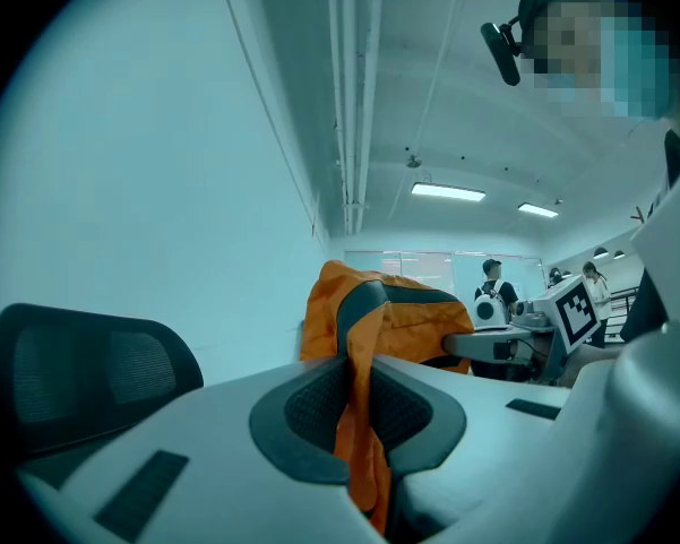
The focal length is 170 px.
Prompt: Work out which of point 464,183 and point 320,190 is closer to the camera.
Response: Point 320,190.

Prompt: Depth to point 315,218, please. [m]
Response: 2.00 metres.

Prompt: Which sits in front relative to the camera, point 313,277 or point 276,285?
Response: Point 276,285.

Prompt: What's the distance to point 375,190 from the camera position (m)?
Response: 3.22 metres.

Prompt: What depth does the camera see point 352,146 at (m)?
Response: 1.46 metres.

